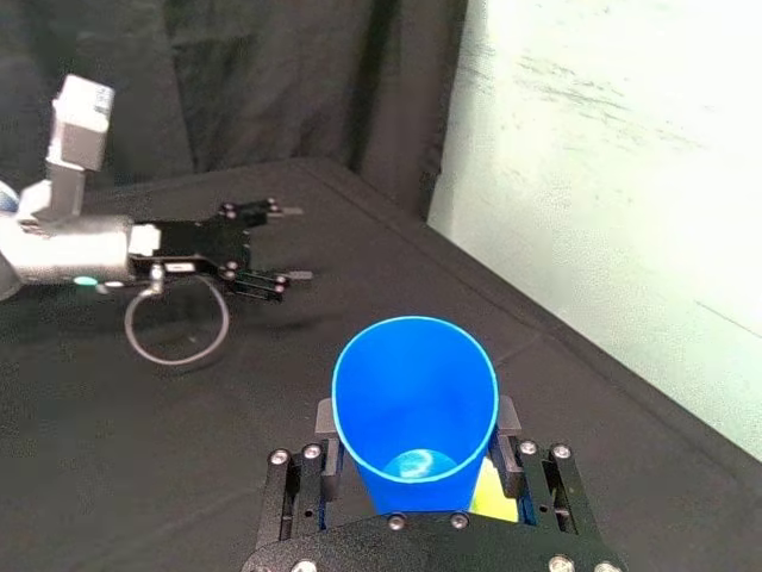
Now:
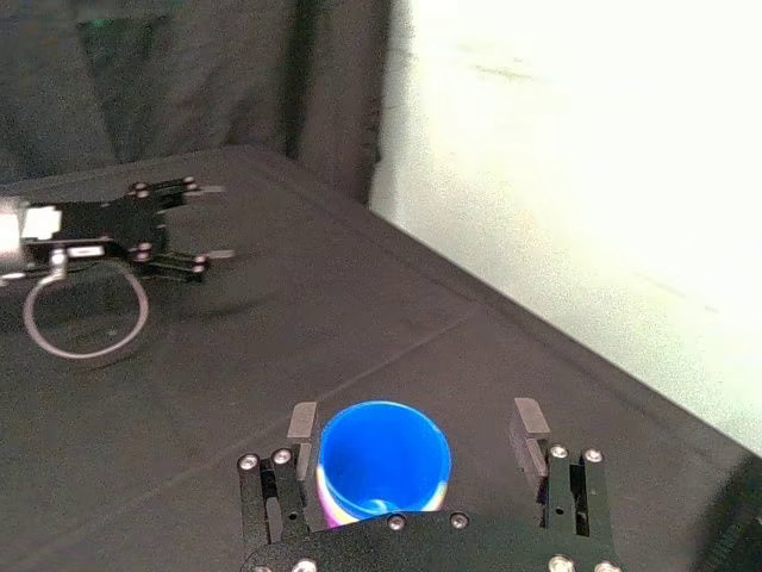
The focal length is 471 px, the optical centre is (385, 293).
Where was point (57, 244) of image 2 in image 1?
[157, 260]
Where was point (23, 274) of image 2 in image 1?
[123, 284]
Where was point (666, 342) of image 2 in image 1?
[732, 380]
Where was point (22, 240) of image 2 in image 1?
[128, 255]
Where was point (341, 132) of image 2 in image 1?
[405, 148]
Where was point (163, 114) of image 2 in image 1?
[239, 128]
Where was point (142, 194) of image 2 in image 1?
[230, 215]
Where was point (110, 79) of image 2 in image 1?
[194, 95]
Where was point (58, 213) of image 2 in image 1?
[158, 232]
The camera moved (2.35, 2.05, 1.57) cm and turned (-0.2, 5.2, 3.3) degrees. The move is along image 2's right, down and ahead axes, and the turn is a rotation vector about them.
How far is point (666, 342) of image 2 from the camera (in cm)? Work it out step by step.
Same point in image 1: (732, 380)
Lens distortion: small
Without the rotation = (732, 380) rotated by (0.2, -5.2, -3.3) degrees = (674, 355)
Parallax in y = 355 - 342 = 13 px
Pixels from centre = 355 - 293 = 62 px
Depth = (focal length * move down - pixels from centre * move ahead) / parallax = (471 * 2.05 - 62 * 1.57) / 13 = (965.55 - 97.34) / 13 = 868.21 / 13 = 66.8 cm
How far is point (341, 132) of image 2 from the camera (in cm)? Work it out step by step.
Same point in image 1: (405, 148)
Lens distortion: small
Without the rotation = (405, 148) rotated by (0.2, -5.2, -3.3) degrees = (354, 146)
Parallax in y = 146 - 132 = 14 px
Pixels from centre = 146 - 293 = -147 px
Depth = (focal length * move down - pixels from centre * move ahead) / parallax = (471 * 2.05 - (-147) * 1.57) / 14 = (965.55 - (-230.79)) / 14 = 1196.34 / 14 = 85.5 cm
